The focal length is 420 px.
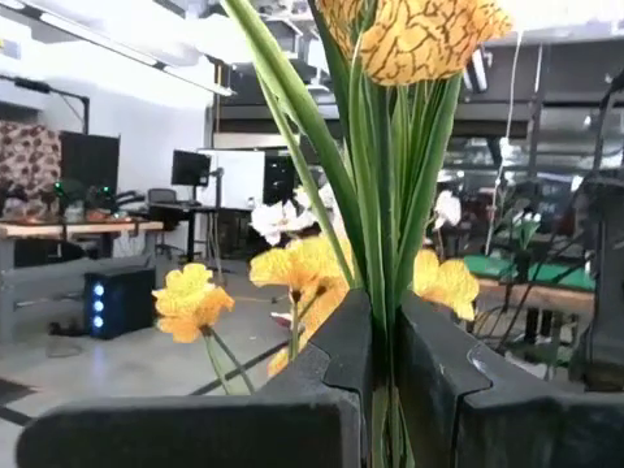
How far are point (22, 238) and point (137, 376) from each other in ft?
4.115

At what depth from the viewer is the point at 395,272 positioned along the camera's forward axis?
0.314ft

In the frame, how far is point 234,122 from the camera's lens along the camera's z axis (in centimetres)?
514.9

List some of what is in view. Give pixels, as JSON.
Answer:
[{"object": "yellow sprig", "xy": [424, 33]}]

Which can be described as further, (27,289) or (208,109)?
(208,109)

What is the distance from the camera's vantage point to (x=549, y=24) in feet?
11.150

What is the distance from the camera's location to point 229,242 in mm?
5427

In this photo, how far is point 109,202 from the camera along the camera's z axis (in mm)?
3790

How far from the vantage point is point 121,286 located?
331.7cm

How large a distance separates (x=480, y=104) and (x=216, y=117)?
121.64 inches

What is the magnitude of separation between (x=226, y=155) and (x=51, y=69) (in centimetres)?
184.6

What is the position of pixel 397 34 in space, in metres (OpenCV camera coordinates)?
(0.017, -0.040, 0.082)

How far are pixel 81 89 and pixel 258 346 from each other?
329.9cm

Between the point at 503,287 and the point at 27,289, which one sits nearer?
the point at 503,287

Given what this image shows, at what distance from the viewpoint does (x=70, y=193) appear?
3.525m

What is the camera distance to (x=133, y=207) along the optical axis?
4.219 m

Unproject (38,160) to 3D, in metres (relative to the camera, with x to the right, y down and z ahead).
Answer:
(-2.472, -0.665, 3.987)

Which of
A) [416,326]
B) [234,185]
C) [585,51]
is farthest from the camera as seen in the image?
[234,185]
